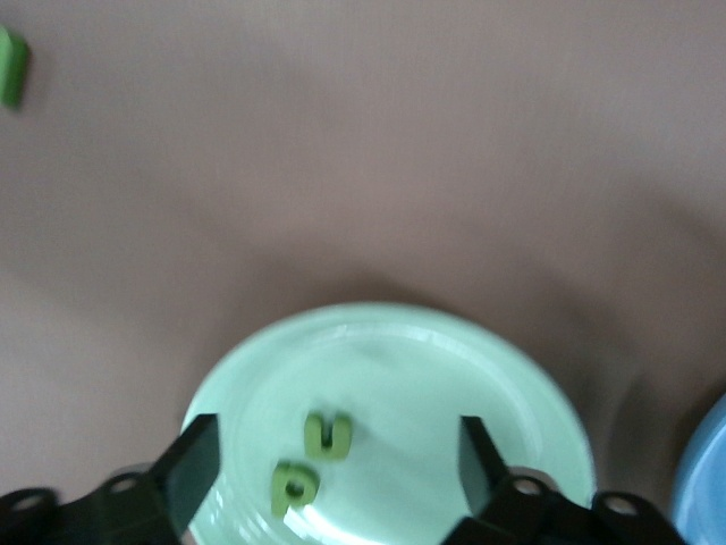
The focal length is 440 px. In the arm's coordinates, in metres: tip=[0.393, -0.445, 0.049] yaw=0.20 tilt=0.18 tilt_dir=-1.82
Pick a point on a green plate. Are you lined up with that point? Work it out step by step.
Green plate: pixel (512, 374)
Going straight down, the gripper lands at: (354, 377)
Offset right in the image ≈ 0.072 m
Offset up in the image ≈ 0.010 m
Image right, in the arm's axes = (cos(yaw), sin(yaw)) = (cos(0.20), sin(0.20)) = (0.980, 0.199)
Image up, in the arm's axes = (-sin(yaw), cos(yaw)) = (-0.199, 0.980)
Move = offset right × image right + offset up × image up = 0.072 × (0.980, 0.199) + 0.010 × (-0.199, 0.980) = (0.069, 0.024) m
Goal = tip + move = (0.393, -0.445) + (0.069, 0.024) = (0.462, -0.421) m
Distance to move = √(0.069² + 0.024²) = 0.073 m
Lined up (within 0.02 m)? 0.073 ≥ 0.02, so no
